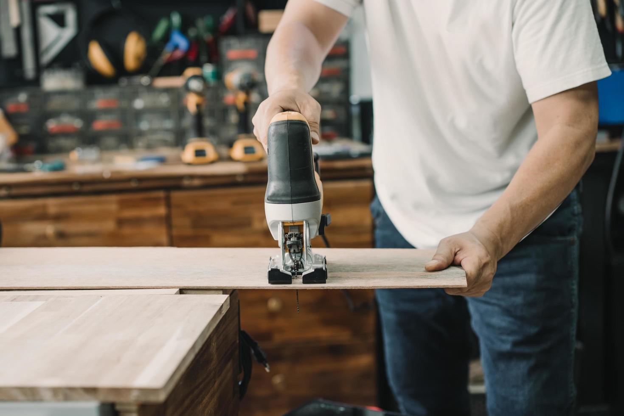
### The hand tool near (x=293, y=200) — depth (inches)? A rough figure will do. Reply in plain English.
The z-distance from the camera to the hand tool near (x=293, y=200) is 40in.

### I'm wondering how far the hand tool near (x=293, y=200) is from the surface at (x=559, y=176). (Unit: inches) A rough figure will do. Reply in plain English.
The distance from the surface at (x=559, y=176) to the hand tool near (x=293, y=200) is 14in.

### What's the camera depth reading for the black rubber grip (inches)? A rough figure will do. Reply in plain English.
The distance from the camera to the black rubber grip is 40in.

